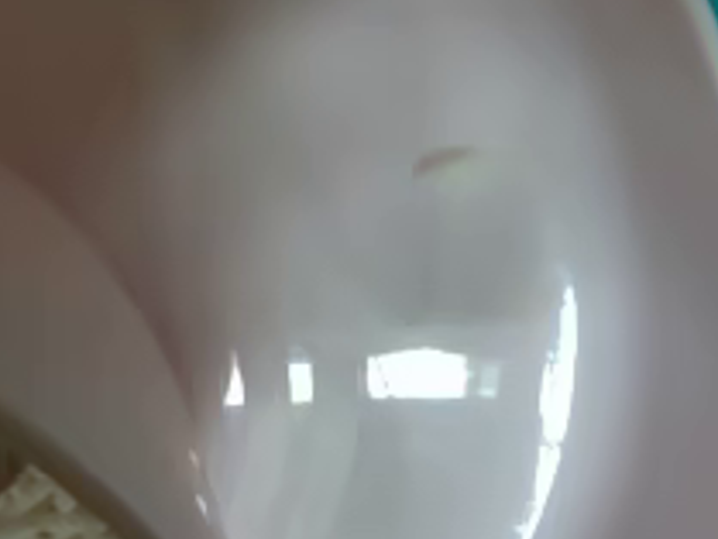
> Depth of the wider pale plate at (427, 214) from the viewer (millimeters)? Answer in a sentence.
The wider pale plate at (427, 214) appears at a camera distance of 103 millimeters.
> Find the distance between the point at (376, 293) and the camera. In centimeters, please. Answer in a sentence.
The range from the camera to the point at (376, 293) is 10.6 centimeters.
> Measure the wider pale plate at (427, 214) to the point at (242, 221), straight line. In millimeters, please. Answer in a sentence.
The Euclidean distance from the wider pale plate at (427, 214) to the point at (242, 221) measures 17 millimeters.
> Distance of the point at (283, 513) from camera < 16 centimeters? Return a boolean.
True
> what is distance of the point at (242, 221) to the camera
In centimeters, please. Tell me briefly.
The point at (242, 221) is at a depth of 10.3 centimeters.
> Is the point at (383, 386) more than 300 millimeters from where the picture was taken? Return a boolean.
False
